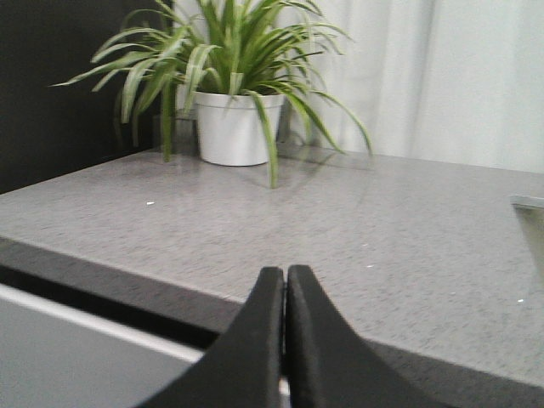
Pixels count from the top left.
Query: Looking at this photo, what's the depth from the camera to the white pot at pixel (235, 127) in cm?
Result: 74
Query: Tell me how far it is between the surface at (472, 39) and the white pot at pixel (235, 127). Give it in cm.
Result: 47
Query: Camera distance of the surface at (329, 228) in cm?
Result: 51
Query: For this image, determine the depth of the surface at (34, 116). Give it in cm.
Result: 68
